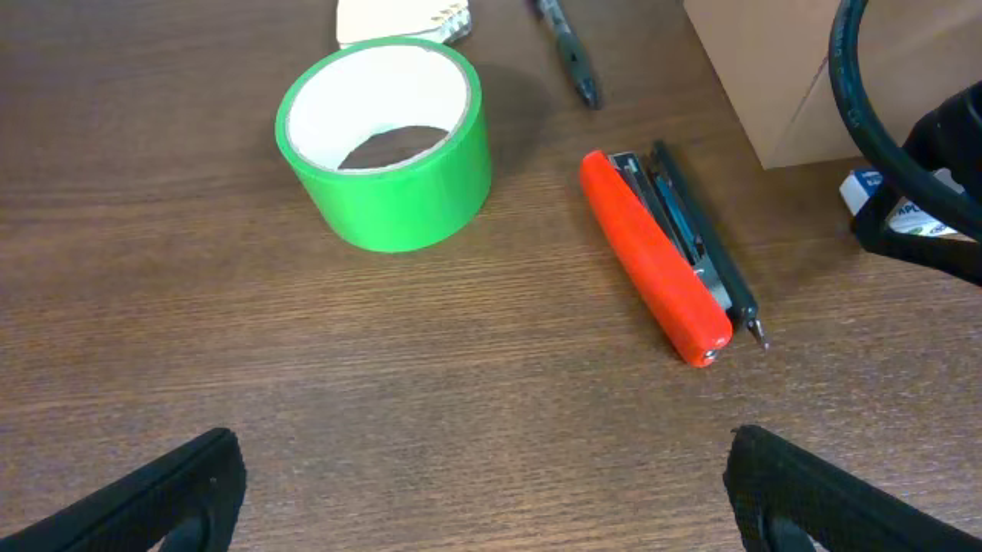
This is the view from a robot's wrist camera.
| vertical TCP jog to the black pen at (588, 97) in wrist frame | up 4 cm |
| vertical TCP jog to the green tape roll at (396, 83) in wrist frame | up 5 cm |
| the green tape roll L/R of the gripper | left |
| the black pen at (588, 97) left or right of hand | right |
| the black pen at (588, 97) along-axis offset from the gripper tips | 21 cm |
| fingertip plane to the green tape roll | 19 cm |
